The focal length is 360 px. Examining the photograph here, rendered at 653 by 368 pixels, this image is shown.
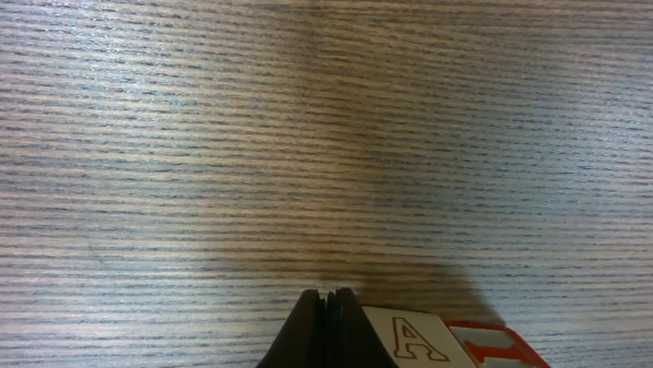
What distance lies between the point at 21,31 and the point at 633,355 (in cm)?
22.1

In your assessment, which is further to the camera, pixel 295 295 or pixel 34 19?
pixel 295 295

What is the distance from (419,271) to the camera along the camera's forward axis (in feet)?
0.368

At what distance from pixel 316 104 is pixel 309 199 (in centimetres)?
2.7

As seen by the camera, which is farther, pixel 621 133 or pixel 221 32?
pixel 621 133

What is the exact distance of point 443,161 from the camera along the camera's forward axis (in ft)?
0.339

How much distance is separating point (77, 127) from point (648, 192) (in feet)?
0.567

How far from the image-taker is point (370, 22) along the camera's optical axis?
0.300 feet

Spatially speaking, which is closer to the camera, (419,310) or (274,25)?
(274,25)

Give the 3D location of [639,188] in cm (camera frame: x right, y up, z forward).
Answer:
(10.3, -0.1, 11.5)

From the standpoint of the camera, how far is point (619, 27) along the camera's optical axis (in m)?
0.100

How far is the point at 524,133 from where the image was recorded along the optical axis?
0.105 metres

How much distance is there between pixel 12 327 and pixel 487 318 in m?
0.146

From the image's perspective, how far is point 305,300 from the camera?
3.29 inches

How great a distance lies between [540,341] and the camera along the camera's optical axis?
0.126 meters

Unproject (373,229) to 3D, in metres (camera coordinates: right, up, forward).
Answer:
(0.014, -0.014, 0.106)

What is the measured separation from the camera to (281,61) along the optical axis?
3.58 inches

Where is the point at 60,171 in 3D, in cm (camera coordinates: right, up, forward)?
(-6.8, 0.3, 9.1)

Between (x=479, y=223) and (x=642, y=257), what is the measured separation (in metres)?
0.066

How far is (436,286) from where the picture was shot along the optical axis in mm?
114

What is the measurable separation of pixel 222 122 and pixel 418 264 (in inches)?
2.84
